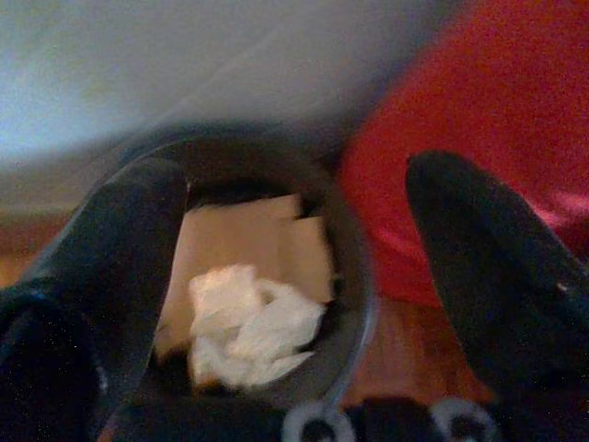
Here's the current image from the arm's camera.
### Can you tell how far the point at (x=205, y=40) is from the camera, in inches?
About 9.3 in

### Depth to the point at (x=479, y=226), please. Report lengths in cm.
About 6.7 cm

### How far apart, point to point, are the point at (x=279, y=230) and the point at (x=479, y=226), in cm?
About 32.9 cm

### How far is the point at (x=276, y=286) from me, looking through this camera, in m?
About 0.400 m

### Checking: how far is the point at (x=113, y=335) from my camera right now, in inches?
About 2.4 in

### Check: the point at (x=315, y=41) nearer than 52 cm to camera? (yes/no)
Yes

